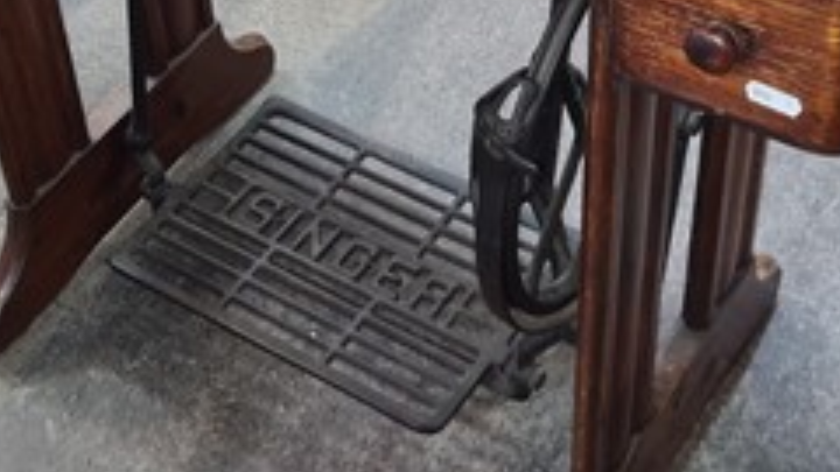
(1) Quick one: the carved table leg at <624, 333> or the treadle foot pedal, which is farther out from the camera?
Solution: The treadle foot pedal.
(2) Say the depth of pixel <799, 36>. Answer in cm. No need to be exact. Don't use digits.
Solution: One hundred twenty-seven centimetres.
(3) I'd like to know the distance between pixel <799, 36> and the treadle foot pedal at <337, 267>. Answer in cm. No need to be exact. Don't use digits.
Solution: Seventy-seven centimetres.
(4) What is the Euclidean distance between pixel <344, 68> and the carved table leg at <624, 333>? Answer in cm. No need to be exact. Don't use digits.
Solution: Sixty-two centimetres.
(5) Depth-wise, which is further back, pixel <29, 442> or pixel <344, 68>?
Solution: Pixel <344, 68>.
